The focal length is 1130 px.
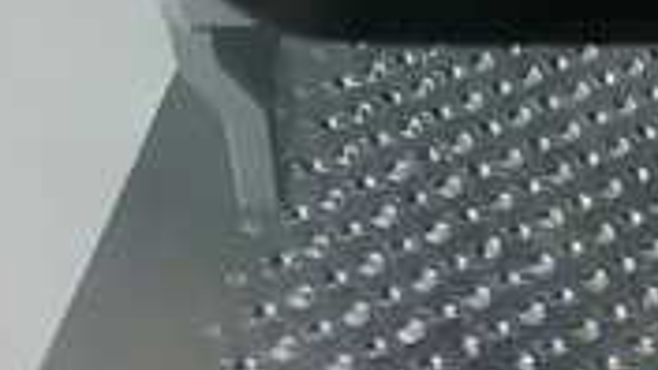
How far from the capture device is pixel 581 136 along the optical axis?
1.450ft

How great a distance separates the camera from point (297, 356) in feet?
1.274

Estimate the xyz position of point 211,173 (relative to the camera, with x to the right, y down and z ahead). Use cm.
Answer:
(-4.3, -0.4, 41.9)

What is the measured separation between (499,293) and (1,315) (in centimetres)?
17.1

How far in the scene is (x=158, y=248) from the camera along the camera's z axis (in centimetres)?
40.3

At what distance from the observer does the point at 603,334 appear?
40.3 cm

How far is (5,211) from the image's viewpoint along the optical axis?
409mm

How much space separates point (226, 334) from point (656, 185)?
0.175 meters

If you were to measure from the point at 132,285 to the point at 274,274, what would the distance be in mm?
49

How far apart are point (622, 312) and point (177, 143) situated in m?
0.174

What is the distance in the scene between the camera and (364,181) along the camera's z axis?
0.425 m

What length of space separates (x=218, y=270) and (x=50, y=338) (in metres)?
0.060

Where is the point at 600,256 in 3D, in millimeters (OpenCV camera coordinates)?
(101, 26, 417)

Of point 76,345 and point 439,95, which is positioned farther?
point 439,95

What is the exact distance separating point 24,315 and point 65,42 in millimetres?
112

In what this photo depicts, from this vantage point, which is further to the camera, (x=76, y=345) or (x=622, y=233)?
(x=622, y=233)

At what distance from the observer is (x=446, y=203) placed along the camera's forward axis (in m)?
0.422

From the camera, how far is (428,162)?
433mm

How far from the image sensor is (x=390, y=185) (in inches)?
16.67

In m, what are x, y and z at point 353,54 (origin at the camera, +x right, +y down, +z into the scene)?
(0.010, -0.052, 0.451)
